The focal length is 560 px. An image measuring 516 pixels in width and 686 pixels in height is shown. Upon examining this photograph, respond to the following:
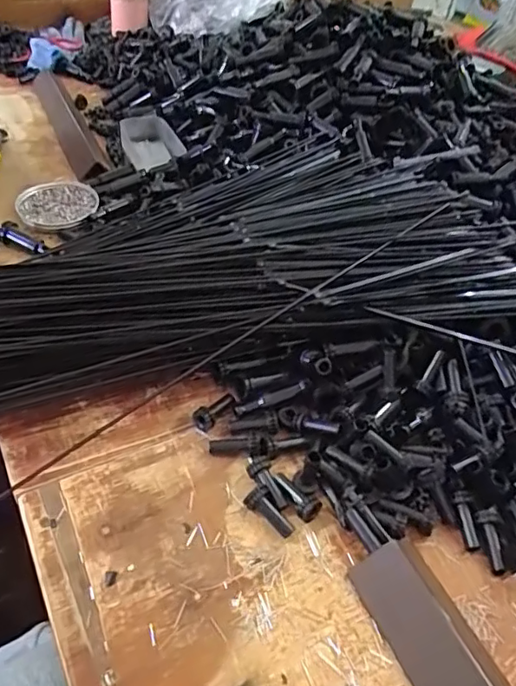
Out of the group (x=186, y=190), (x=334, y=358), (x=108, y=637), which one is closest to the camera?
(x=108, y=637)

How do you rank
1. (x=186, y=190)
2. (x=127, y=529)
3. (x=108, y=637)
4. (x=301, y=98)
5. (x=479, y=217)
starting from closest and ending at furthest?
(x=108, y=637)
(x=127, y=529)
(x=479, y=217)
(x=186, y=190)
(x=301, y=98)

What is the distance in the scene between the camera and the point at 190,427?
0.447m

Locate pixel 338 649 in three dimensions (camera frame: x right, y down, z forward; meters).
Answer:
(0.047, 0.182, 0.352)

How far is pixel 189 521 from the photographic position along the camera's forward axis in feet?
1.293

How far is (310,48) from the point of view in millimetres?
740

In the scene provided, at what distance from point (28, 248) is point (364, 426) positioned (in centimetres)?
36.6

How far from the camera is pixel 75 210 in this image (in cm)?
61.7

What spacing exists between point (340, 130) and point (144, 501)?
0.504 meters

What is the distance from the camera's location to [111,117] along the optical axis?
776mm

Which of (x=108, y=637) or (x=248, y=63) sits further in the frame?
(x=248, y=63)

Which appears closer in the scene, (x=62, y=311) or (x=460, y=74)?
(x=62, y=311)

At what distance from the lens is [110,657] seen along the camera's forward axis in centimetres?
32.9

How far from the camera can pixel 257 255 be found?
474 millimetres

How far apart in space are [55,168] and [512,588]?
650 mm

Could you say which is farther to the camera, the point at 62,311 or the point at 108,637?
the point at 62,311

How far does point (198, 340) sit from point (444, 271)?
22.2 centimetres

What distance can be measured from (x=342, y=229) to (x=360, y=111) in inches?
10.48

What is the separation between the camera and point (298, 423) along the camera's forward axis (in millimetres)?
448

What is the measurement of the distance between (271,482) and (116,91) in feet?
2.203

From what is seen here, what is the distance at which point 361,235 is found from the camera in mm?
513

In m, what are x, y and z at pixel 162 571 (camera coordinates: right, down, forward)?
(-0.062, 0.147, 0.368)

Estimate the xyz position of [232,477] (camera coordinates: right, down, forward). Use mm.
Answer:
(-19, 98, 420)
